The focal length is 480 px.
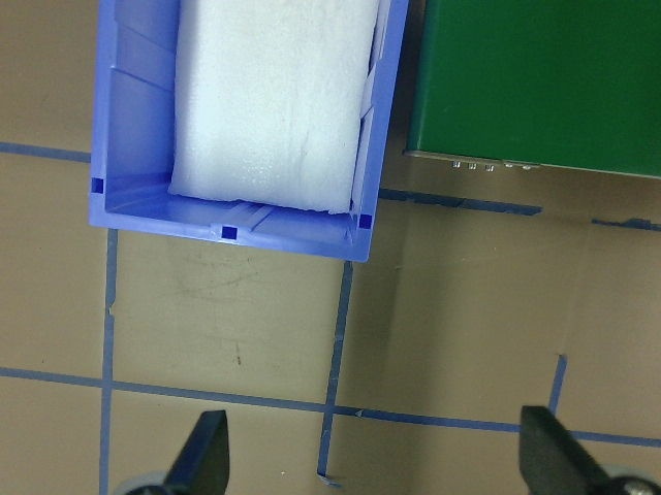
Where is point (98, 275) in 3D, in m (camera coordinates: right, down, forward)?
(-0.239, 0.030, 0.483)

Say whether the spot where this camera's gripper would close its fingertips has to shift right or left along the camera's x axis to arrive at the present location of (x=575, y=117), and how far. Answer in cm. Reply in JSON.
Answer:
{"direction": "right", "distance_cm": 18.3}

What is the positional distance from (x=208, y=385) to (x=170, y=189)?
214 millimetres

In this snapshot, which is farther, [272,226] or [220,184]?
[220,184]

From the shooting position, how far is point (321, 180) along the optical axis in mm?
436

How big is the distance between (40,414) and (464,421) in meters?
0.458

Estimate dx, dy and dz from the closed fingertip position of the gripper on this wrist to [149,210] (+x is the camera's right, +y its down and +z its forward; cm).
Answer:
(-15.1, -8.5, 19.8)

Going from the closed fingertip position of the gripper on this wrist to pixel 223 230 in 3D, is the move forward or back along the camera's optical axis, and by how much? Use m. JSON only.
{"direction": "forward", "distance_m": 0.177}

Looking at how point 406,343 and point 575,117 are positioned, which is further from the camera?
point 406,343

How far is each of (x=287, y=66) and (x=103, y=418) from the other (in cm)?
41.3

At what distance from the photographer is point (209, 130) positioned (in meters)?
0.426

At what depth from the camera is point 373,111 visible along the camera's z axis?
1.097ft

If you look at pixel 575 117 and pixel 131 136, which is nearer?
pixel 131 136

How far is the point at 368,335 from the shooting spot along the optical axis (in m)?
0.497

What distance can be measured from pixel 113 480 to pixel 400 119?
0.497 m

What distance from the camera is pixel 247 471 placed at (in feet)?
1.734

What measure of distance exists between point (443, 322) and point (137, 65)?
1.193 feet

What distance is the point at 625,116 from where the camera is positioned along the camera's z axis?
38.6 cm

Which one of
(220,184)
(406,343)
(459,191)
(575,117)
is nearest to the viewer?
(575,117)

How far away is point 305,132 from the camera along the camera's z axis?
0.428 m

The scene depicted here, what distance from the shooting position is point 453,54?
0.378m

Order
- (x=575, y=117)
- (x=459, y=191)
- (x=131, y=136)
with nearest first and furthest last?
1. (x=131, y=136)
2. (x=575, y=117)
3. (x=459, y=191)

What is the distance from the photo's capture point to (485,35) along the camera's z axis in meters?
0.376

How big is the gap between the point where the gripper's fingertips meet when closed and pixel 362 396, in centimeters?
36.6

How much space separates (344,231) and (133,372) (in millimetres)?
287

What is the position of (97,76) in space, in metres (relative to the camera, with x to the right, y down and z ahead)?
(-0.159, -0.114, 0.319)

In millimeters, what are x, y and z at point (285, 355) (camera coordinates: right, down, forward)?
(-52, 114, 501)
